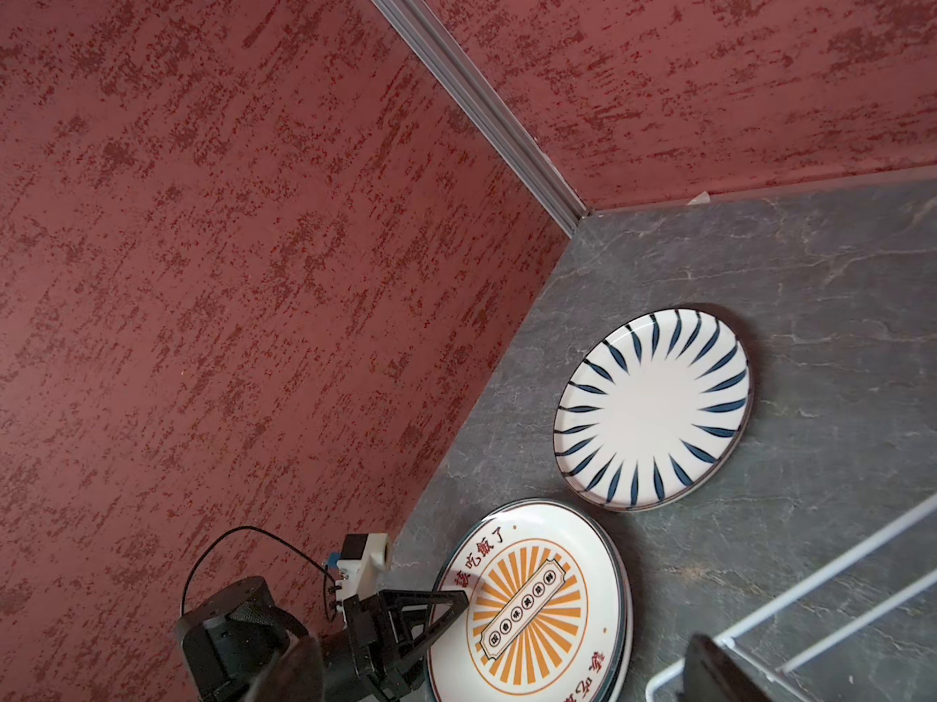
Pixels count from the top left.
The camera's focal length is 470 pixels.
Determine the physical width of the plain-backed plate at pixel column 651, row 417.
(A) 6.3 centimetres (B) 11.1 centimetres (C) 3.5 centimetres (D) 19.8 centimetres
(D)

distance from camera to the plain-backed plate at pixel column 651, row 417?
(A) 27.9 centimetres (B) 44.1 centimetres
(B)

